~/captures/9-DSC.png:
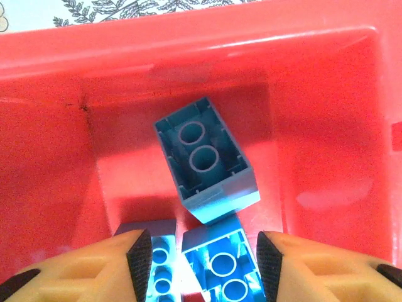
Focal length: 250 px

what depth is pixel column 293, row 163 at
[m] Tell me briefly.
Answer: The depth is 0.117 meters.
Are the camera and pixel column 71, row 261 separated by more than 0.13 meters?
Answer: no
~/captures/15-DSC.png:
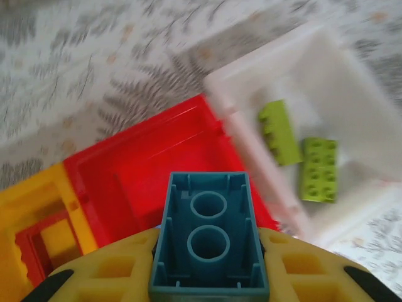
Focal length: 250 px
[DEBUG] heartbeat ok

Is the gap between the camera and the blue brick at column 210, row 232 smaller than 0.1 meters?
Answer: yes
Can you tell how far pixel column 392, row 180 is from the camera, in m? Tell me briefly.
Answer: Maybe 0.221 meters.
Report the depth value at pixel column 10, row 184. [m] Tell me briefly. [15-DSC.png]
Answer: Roughly 0.256 meters.
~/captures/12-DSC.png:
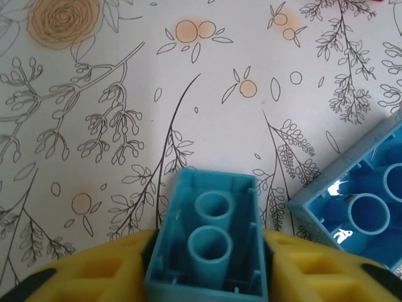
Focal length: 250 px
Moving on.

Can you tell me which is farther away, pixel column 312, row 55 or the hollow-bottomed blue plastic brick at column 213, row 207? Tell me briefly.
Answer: Pixel column 312, row 55 is further.
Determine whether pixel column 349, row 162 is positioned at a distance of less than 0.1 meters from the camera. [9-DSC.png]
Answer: yes
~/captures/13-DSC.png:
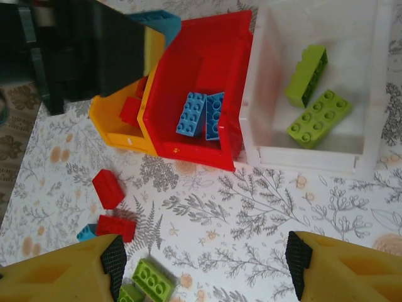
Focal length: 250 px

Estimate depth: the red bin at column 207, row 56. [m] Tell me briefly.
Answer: Maybe 0.376 meters.
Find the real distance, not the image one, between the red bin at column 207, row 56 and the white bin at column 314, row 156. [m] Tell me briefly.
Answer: They're about 0.228 meters apart.
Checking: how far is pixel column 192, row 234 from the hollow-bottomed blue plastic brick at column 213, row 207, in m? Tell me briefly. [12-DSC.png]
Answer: Somewhere around 0.018 meters.
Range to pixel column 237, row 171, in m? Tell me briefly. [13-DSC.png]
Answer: 0.320 meters, roughly.
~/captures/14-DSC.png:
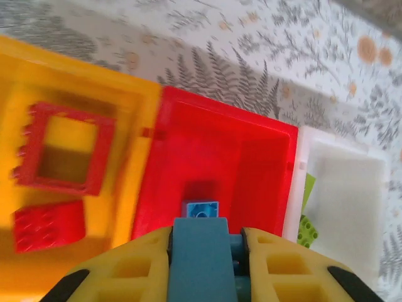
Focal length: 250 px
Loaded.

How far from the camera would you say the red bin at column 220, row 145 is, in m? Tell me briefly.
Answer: 0.263 meters, roughly.
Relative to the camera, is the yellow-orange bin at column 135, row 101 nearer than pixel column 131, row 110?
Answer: yes
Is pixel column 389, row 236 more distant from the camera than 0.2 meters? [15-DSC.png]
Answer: yes
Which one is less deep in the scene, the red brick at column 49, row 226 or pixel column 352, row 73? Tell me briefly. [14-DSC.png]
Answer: Looks like the red brick at column 49, row 226.
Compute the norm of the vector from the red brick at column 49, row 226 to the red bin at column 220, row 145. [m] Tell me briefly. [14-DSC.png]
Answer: Best guess: 0.170 meters.
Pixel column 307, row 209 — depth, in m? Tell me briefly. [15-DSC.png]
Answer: 0.250 meters or so.
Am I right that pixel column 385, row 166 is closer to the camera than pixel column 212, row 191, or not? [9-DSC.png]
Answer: yes
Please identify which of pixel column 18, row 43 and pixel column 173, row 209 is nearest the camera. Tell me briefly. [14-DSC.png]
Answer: Pixel column 18, row 43 is nearer the lens.
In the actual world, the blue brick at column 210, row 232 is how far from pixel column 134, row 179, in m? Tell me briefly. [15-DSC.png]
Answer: That's roughly 0.190 meters.
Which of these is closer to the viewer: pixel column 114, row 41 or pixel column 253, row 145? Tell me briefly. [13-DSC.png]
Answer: The nearer one is pixel column 114, row 41.
